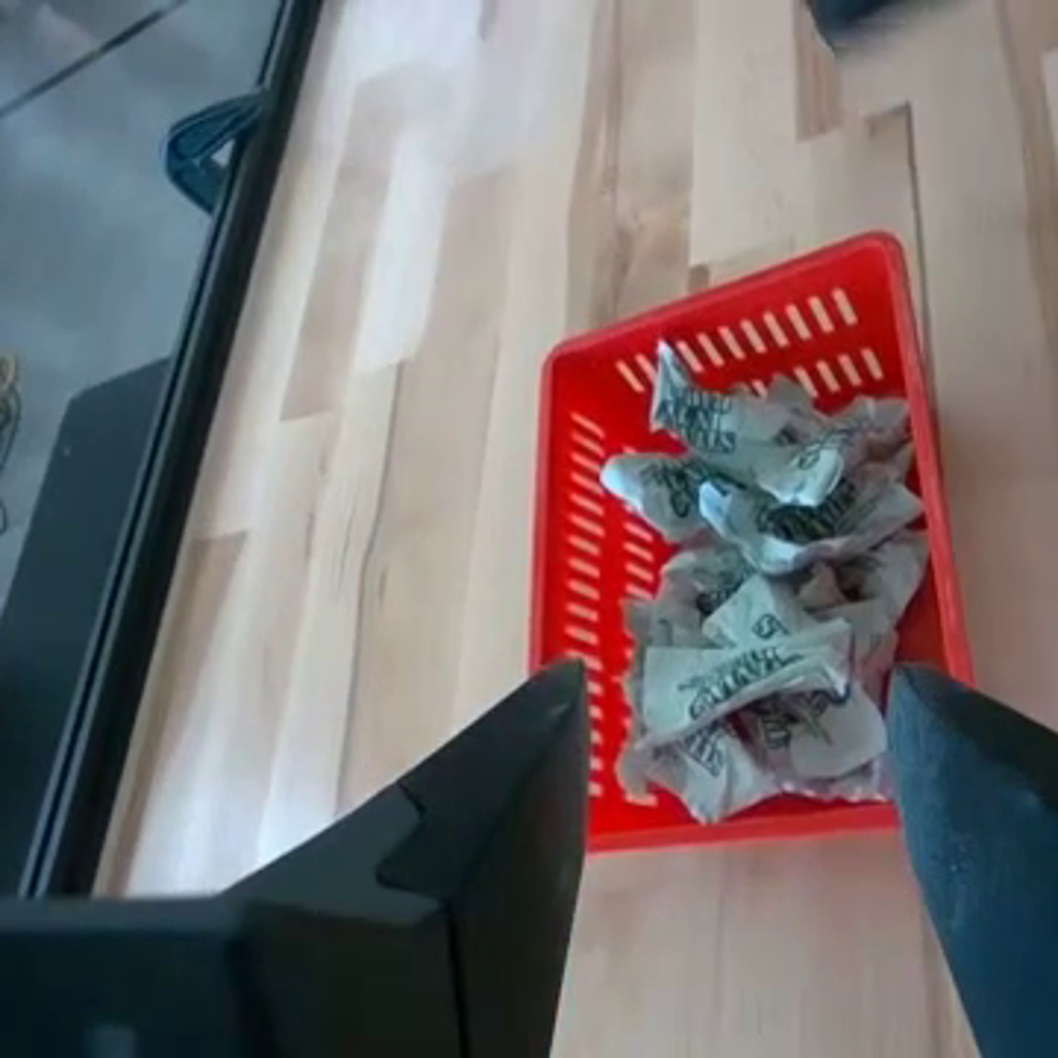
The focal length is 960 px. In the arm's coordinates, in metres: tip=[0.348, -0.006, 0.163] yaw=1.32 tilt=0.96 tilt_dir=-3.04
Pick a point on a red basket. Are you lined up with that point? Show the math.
Red basket: at (812, 321)
Going straight down, the gripper lands at: (988, 909)
Error right in the image ≈ -0.014 m
Error up in the image ≈ 0.154 m
Image right, in the arm's axes = (cos(yaw), sin(yaw)) = (cos(1.32), sin(1.32)) = (0.248, 0.969)
Image up, in the arm's axes = (-sin(yaw), cos(yaw)) = (-0.969, 0.248)
Move = error right · image right + error up · image up = -0.014 · (0.248, 0.969) + 0.154 · (-0.969, 0.248) = (-0.153, 0.025) m
Target = tip + move = (0.348, -0.006) + (-0.153, 0.025) = (0.195, 0.019) m
Length of the move = √((-0.153)² + 0.025²) = 0.155 m
Lined up (within 0.02 m)? 0.155 ≥ 0.02, so no
